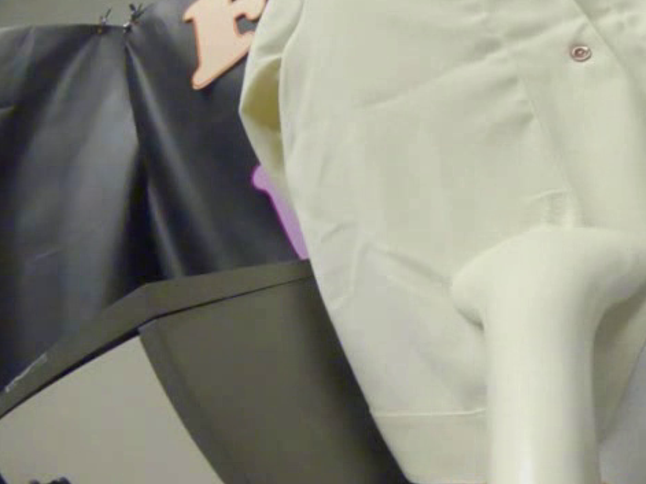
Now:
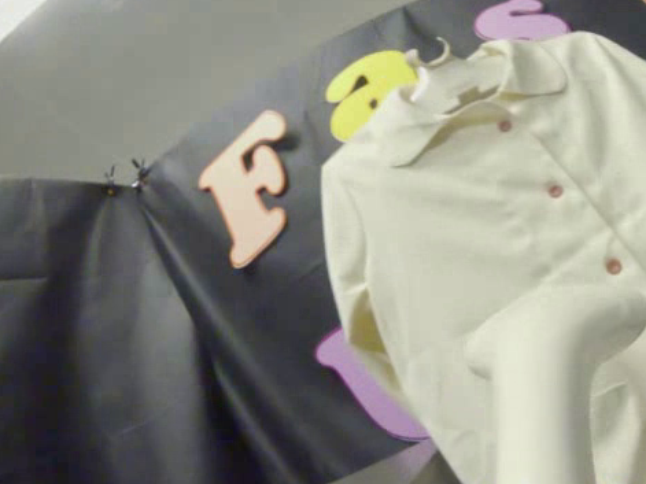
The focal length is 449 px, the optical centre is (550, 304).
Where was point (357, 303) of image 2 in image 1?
[264, 72]
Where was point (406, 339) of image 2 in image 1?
[304, 109]
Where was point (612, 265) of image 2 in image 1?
[579, 51]
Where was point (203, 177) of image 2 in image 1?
[189, 10]
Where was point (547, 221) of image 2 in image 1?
[511, 2]
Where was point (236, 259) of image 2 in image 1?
[197, 81]
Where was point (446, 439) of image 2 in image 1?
[316, 232]
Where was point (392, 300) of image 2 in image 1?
[303, 68]
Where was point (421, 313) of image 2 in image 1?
[327, 86]
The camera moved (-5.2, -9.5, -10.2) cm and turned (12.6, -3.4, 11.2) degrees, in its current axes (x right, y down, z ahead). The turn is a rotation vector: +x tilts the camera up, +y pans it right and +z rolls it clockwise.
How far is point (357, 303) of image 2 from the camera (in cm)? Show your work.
Match in image 1: (264, 72)
Lens distortion: too large to triangulate
Depth by eye ≈ 39.7 cm
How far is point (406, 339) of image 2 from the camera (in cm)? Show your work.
Match in image 1: (304, 109)
Lens distortion: too large to triangulate
Depth by eye ≈ 39.8 cm
